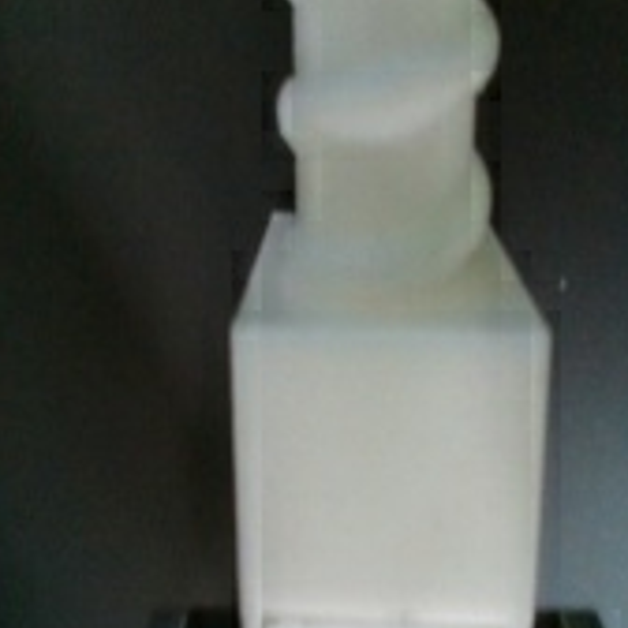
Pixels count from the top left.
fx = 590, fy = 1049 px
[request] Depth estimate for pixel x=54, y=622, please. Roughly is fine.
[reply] Around 99 millimetres.
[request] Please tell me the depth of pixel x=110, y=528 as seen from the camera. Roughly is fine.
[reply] Around 96 millimetres.
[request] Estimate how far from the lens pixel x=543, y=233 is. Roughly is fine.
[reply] Around 84 millimetres.
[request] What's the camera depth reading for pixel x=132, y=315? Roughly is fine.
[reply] Around 90 millimetres.
